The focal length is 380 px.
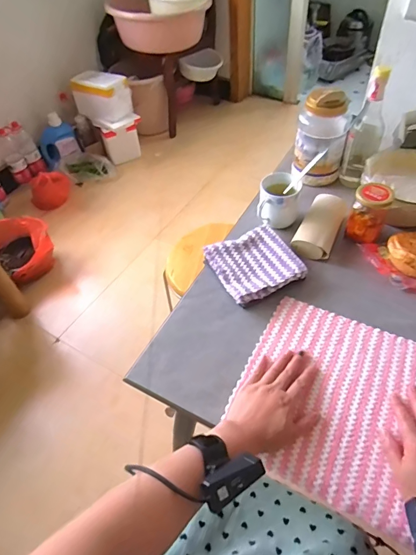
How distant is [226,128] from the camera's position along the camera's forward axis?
218.7cm

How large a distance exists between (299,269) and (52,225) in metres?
1.36

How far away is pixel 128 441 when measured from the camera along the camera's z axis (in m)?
1.11

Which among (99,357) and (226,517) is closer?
(226,517)

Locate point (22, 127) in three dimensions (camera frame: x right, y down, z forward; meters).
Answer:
(-0.870, -0.704, 1.801)

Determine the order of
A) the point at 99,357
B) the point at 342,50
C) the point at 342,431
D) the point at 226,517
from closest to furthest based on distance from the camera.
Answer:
the point at 342,431 → the point at 226,517 → the point at 99,357 → the point at 342,50

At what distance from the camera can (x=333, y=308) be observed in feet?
2.24

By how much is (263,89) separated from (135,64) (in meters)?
0.75

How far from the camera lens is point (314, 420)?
528 millimetres

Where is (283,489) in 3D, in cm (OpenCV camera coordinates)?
(12.6, 35.5, 64.2)

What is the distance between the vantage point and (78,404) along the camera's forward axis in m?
1.19

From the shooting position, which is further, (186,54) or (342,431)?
(186,54)

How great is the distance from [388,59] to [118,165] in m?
1.39

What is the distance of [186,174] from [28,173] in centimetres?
76.8

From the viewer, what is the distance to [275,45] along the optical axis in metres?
2.06

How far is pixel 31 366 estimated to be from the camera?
1286 millimetres

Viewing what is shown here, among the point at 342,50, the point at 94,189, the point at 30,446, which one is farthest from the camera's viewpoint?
the point at 342,50

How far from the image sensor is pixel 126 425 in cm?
113.2

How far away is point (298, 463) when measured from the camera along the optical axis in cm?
50.5

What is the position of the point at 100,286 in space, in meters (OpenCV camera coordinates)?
(-0.426, 0.037, 1.515)

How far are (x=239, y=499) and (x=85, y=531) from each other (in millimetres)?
348

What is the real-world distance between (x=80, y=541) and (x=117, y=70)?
2.25 meters

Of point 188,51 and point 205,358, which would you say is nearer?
point 205,358
